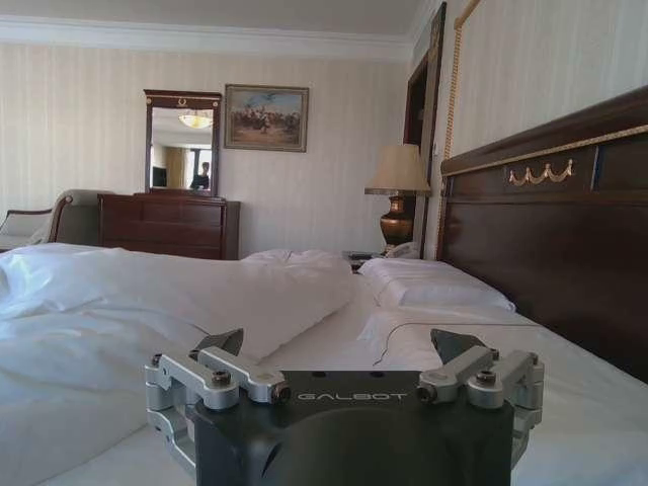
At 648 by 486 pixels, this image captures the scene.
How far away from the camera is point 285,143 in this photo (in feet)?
12.562

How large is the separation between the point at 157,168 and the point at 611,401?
398.6cm

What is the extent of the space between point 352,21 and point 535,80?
8.459 feet

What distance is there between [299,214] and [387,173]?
1.575 metres

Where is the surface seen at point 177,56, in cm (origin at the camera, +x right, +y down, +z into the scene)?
(-135.4, -182.0, 377.7)

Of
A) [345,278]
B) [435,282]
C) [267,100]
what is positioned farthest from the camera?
[267,100]

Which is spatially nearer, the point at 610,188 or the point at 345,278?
the point at 610,188

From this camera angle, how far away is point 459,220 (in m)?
1.854

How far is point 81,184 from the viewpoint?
3.951 meters

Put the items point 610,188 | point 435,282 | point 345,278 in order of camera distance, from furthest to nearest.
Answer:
point 345,278 > point 435,282 > point 610,188

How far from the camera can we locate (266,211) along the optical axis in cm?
391.7

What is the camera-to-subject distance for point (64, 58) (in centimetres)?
381.4

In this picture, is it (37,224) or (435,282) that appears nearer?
(435,282)

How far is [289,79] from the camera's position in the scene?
3767mm

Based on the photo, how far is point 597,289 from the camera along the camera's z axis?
2.886 feet

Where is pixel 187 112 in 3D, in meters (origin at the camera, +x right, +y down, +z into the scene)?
(-1.254, -1.273, 3.781)

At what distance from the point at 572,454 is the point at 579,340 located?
1.994 ft

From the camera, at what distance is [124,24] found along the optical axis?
3.721 m

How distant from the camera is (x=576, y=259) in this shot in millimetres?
962

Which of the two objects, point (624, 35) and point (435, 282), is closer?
point (624, 35)

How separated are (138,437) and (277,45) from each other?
3.847 meters

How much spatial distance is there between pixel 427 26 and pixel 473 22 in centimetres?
126.6

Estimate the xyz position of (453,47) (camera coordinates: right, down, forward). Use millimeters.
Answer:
(786, -1167, 2308)
